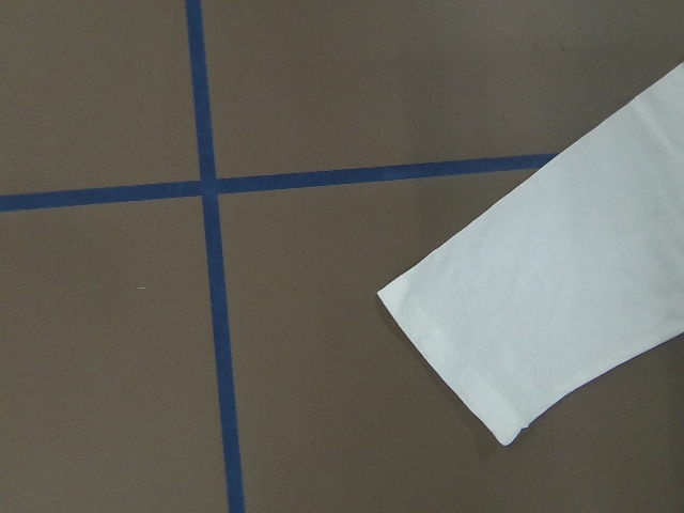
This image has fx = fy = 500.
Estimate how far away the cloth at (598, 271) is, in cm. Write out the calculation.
Actual size ≈ 14.8 cm
Edges: (529, 178), (654, 346)
Size in the image = √((654 - 529)² + (346 - 178)²) = 209 px
Depth = focal length × actual size / size in the image = 500 × 14.8 / 209 = 35.4 cm
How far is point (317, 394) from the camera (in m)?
0.317
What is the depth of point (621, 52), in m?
0.361
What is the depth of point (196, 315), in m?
0.310
